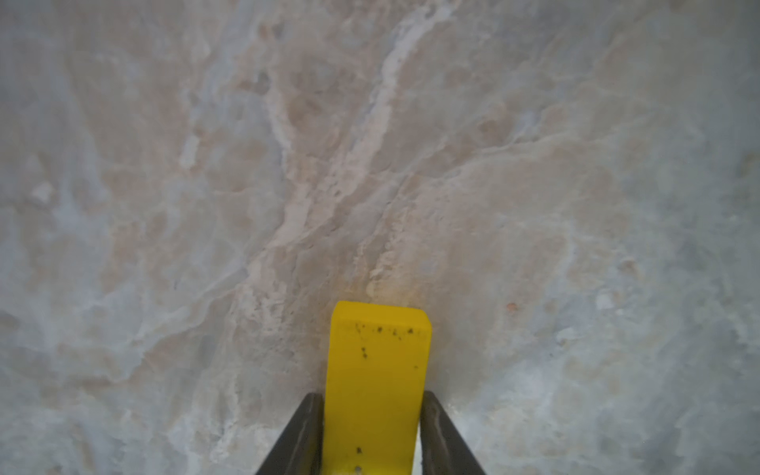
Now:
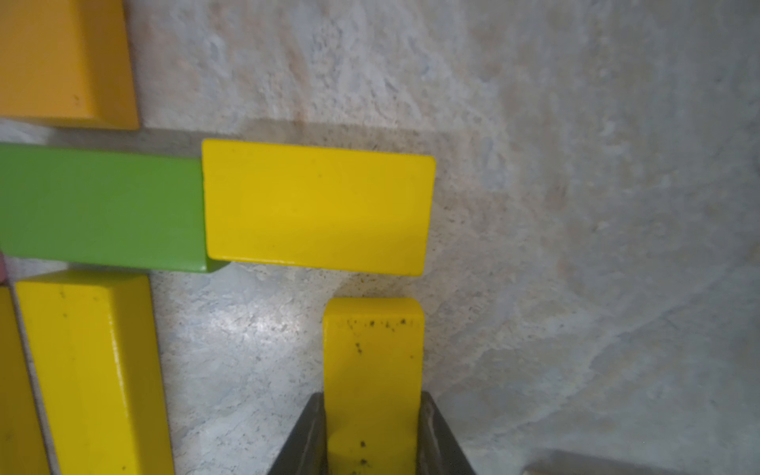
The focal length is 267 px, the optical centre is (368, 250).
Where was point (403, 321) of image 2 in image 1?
moved
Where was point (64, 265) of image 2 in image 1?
out of view
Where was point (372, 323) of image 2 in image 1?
moved
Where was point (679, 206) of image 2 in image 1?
out of view
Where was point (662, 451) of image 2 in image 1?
out of view
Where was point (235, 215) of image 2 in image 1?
out of view
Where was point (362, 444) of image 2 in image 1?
moved
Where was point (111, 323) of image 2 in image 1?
out of view
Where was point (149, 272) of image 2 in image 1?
out of view
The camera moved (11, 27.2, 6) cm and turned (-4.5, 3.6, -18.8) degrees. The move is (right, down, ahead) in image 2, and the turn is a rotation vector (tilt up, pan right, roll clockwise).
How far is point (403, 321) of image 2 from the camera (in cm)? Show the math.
In image 1: it moved, so can't triangulate
Depth by eye ≈ 7.7 cm
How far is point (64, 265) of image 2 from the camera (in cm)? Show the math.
In image 1: out of view, so can't triangulate
Depth by eye ≈ 9.5 cm
